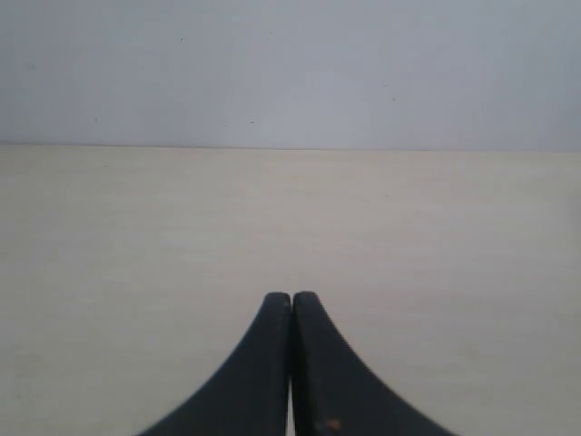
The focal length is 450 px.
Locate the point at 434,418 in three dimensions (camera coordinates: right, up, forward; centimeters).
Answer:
(9.8, -14.7, 30.6)

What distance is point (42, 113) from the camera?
690 mm

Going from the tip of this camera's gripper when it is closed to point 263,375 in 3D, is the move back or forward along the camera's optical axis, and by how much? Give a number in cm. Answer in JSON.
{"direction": "back", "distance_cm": 4.3}

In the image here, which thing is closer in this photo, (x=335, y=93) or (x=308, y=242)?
(x=308, y=242)

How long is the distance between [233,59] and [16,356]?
440 millimetres

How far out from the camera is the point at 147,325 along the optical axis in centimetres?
38.3

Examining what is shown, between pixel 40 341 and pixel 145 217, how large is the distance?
190mm

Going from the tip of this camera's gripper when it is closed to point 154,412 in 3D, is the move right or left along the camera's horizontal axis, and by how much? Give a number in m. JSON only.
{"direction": "left", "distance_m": 0.093}

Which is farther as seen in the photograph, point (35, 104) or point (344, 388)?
point (35, 104)

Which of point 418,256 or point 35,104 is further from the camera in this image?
point 35,104

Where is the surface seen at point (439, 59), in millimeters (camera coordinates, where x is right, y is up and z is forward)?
(201, 189, 601)

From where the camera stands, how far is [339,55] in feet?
2.001

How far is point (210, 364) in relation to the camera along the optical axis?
0.347 metres

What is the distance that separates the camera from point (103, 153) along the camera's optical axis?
0.691 metres

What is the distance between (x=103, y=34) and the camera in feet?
2.019

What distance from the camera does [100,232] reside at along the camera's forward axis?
0.505 metres

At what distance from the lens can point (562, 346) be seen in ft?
1.165

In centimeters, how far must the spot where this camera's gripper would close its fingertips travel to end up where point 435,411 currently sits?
24.2

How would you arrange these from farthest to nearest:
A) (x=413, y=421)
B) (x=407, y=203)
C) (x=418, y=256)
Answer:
(x=407, y=203) → (x=418, y=256) → (x=413, y=421)

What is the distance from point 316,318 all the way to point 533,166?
62.2 centimetres

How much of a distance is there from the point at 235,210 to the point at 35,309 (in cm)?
22.8

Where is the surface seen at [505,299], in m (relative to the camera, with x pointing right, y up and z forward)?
(0.192, -0.087, 0.401)

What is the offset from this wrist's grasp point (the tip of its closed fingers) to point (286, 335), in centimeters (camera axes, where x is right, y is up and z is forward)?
(0.0, 0.4, -2.6)

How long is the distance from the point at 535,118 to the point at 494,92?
2.94 inches

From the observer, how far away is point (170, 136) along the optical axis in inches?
27.55

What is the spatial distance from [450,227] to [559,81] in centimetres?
28.4

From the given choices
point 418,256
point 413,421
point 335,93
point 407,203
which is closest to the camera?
point 413,421
